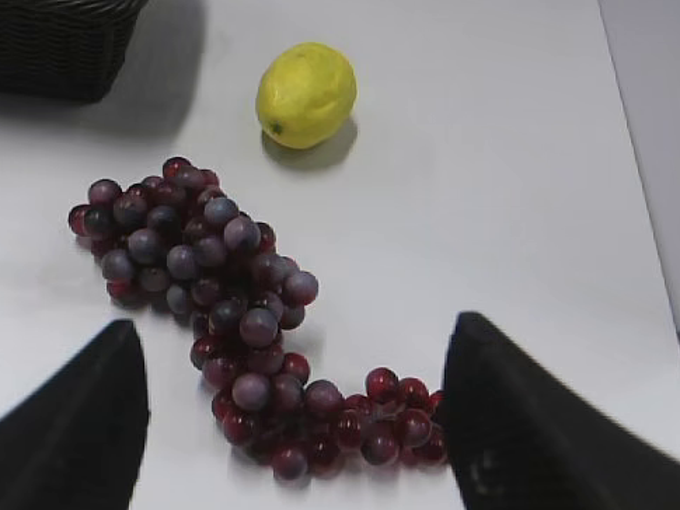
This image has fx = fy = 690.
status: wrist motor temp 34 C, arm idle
<question>What distance separates the point at column 473, row 121 from the camera?</question>
<answer>It's about 48.6 centimeters away.</answer>
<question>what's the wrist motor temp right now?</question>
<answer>34 C</answer>
<question>Camera-to-lemon at column 304, row 93 range?</question>
<answer>Maybe 40.3 centimeters.</answer>
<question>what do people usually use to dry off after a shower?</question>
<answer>a towel</answer>
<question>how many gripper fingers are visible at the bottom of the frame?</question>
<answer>There are two gripper fingers.</answer>
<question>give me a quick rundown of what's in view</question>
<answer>A yellow lemon, dark red and purple grapes and part of a black woven basket sit on a white surface, with two dark gripper fingers in the foreground.</answer>
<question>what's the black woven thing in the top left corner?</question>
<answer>a basket</answer>
